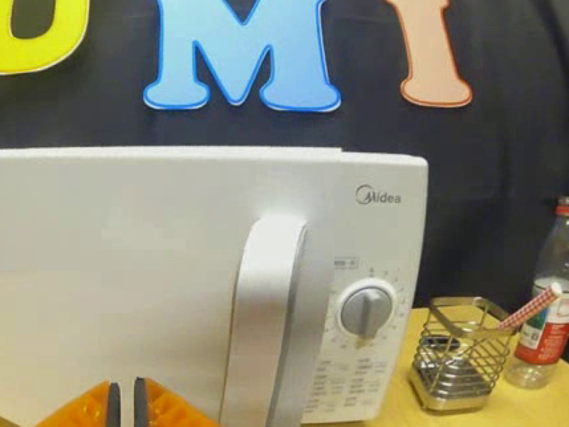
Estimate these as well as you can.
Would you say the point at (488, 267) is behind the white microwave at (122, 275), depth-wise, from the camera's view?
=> Yes.
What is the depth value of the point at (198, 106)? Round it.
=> 0.70 meters.
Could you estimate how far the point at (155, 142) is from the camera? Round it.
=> 0.69 meters.
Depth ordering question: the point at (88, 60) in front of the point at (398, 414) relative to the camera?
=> No.
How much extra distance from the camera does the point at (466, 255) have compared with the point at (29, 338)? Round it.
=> 0.57 meters.
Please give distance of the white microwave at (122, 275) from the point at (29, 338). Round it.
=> 0.08 meters.
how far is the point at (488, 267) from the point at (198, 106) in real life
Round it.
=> 0.65 meters.
